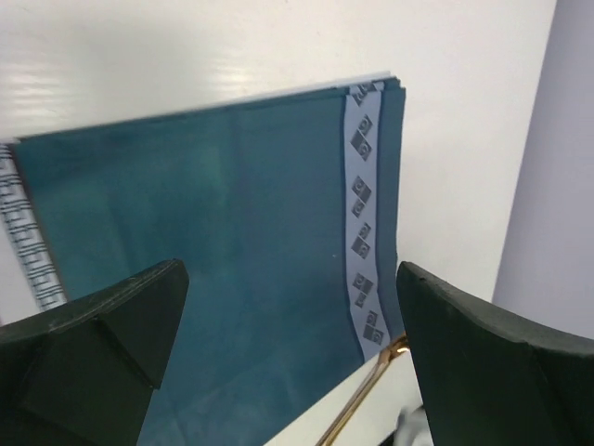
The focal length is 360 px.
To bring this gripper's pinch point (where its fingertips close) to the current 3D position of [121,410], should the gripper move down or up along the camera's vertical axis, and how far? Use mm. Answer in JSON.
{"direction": "down", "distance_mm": 36}

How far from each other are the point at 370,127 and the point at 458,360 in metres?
0.265

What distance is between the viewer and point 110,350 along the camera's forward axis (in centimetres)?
9.3

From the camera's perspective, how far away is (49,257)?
0.189 meters

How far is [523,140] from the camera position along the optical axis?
544 millimetres

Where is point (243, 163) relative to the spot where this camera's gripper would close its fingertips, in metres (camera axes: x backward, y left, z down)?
(-0.100, 0.032, -0.058)

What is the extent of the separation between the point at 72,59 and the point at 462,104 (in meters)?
0.383

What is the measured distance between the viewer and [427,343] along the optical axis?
0.370 ft

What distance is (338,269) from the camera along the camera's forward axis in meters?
0.352

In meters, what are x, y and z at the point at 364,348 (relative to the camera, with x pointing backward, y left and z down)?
(-0.401, -0.075, 0.140)

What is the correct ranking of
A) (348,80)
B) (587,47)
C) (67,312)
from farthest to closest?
(587,47) → (348,80) → (67,312)

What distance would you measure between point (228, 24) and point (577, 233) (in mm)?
649

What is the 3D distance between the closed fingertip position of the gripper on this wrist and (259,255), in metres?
0.135

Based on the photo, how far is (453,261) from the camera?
1.688ft

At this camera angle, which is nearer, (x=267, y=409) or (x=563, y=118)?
(x=267, y=409)

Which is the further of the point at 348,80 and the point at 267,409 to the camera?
the point at 267,409

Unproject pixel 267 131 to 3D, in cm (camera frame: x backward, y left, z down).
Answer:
(-25.5, 2.1, -6.5)

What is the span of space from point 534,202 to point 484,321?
0.673 metres

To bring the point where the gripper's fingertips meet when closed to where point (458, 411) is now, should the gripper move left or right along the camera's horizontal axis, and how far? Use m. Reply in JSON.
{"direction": "right", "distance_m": 0.046}

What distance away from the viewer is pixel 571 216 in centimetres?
59.4

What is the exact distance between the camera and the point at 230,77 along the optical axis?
227mm

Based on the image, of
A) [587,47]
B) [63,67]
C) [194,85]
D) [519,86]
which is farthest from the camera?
[587,47]

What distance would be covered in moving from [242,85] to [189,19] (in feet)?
0.156

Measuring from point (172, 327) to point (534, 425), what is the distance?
0.116m

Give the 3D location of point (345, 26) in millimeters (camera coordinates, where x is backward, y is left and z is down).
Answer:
(-275, -37, -150)

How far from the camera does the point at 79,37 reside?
0.565 feet
